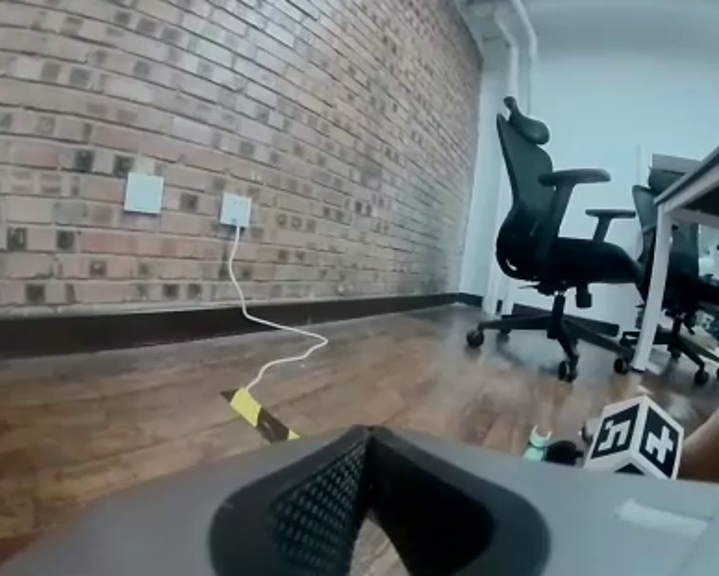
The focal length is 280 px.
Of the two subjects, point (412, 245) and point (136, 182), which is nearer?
point (136, 182)

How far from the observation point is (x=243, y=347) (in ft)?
2.443

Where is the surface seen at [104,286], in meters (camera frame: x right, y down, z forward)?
(-0.596, -0.004, 0.523)

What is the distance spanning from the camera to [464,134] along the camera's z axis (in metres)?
1.937

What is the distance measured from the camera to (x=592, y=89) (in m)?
1.513

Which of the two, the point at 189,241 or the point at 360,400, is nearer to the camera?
the point at 360,400

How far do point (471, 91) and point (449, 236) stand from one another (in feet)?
4.226

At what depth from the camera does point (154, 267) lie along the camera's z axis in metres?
0.612

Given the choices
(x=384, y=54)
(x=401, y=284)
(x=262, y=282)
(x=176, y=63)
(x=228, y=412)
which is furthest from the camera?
(x=401, y=284)

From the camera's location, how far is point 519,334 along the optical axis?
4.479 feet

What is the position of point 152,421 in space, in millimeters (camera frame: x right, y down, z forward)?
(-330, 213, 363)

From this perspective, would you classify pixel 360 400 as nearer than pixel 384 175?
Yes

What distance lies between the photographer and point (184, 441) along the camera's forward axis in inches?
13.36

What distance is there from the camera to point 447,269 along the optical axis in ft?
6.793

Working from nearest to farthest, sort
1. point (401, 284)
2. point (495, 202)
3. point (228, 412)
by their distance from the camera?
point (228, 412) → point (401, 284) → point (495, 202)

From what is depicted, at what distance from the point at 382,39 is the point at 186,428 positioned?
5.271ft

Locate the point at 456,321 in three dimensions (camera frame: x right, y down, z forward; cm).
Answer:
(55.6, 19.2, 153.7)

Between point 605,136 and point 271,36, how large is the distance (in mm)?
2289

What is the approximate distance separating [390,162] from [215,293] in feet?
3.267

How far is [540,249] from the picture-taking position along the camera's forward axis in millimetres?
875

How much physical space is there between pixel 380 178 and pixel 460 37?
1675 millimetres

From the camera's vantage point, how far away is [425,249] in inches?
67.63

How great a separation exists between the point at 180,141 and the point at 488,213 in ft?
7.305
